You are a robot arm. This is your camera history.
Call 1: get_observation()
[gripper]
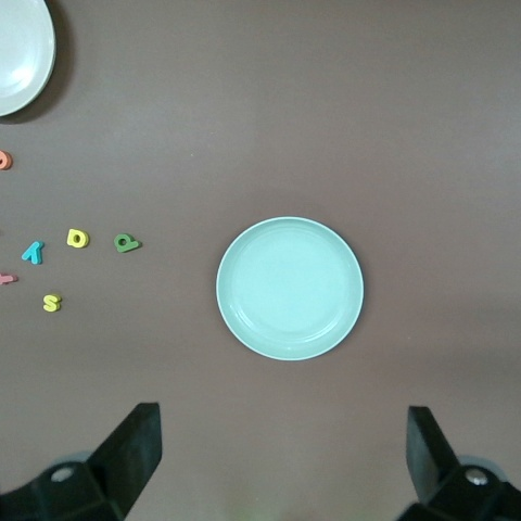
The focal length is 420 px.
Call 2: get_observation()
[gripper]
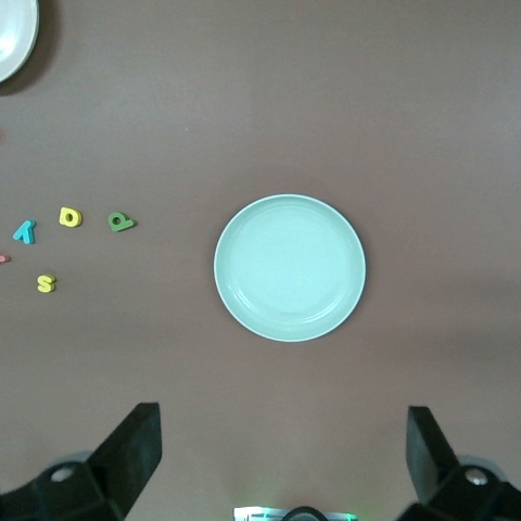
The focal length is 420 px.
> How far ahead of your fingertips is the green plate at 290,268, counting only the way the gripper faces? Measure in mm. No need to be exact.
About 412 mm
